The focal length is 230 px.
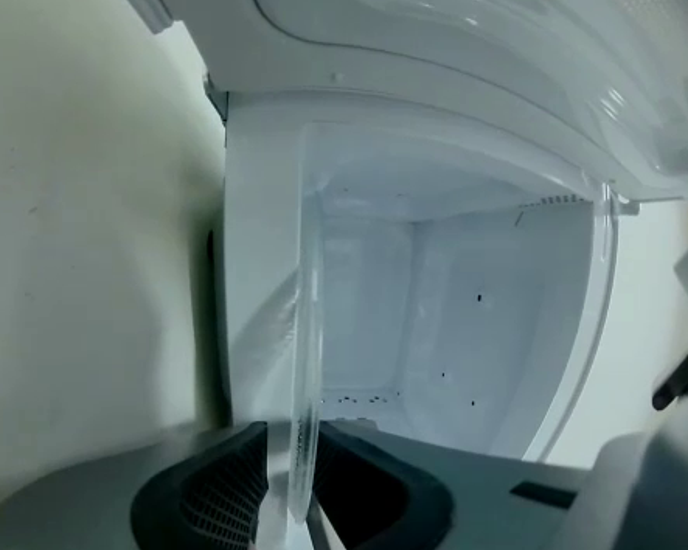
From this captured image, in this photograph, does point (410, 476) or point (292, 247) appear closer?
point (410, 476)

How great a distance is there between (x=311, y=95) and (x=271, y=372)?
0.125m

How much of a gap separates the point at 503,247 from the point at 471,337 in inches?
4.23

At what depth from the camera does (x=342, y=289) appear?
0.348 m

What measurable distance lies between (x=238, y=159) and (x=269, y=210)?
0.026 metres

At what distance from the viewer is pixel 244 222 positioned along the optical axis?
0.093 metres

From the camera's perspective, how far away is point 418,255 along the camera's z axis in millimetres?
357

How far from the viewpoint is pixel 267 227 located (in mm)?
98

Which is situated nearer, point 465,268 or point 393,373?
point 465,268

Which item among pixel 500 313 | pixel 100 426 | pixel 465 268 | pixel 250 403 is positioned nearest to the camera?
pixel 100 426

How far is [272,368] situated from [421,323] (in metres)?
0.285

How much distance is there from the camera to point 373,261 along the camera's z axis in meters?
0.353

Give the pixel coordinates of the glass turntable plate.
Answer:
(306,347)

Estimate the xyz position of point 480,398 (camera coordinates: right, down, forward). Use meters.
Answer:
(0.152, 0.125, 0.223)

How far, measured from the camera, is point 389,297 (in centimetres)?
36.4

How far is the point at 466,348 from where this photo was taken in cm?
26.3

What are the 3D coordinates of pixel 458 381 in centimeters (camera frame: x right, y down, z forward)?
(14.2, 12.1, 25.9)

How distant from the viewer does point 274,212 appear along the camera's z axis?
98 millimetres
